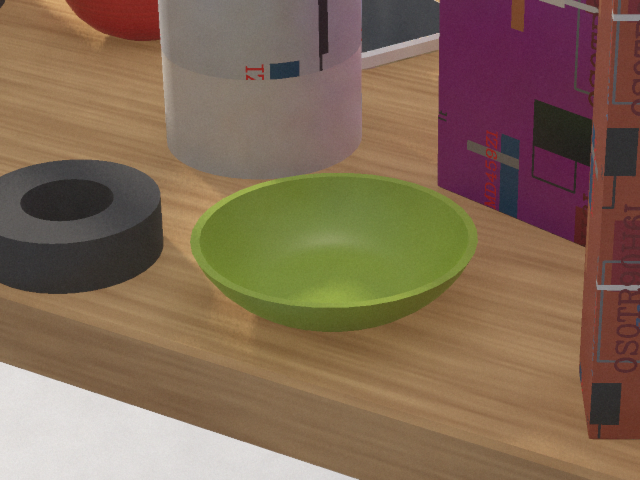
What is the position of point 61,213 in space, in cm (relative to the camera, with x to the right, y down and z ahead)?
(-9.1, -0.9, 67.3)

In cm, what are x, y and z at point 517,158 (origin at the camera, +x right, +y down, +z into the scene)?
(6.9, -2.8, 66.4)

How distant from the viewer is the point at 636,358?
1.767 feet

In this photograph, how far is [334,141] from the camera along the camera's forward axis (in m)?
0.713

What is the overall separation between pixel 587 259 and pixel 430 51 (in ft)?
0.879

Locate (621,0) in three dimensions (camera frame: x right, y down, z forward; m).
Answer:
(0.077, -0.061, 0.489)

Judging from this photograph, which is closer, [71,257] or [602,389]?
[602,389]

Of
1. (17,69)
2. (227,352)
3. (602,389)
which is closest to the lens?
(602,389)

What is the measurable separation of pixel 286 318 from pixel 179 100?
149 mm

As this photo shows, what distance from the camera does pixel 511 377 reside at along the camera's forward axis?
0.583 meters

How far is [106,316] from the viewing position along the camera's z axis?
2.036ft

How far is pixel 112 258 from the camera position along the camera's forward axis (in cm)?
63.4

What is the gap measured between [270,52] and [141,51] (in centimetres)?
14.9

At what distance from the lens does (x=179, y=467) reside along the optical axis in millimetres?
2100

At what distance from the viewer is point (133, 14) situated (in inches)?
31.37

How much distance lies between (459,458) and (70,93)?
0.954 feet

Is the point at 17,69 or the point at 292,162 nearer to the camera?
the point at 292,162

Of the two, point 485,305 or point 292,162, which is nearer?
point 485,305

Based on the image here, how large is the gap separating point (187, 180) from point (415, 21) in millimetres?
163

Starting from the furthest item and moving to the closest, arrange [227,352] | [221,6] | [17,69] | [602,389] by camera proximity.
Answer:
[17,69], [221,6], [227,352], [602,389]

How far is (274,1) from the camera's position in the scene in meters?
0.675

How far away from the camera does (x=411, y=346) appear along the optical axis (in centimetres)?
60.1

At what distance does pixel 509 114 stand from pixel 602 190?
0.482ft
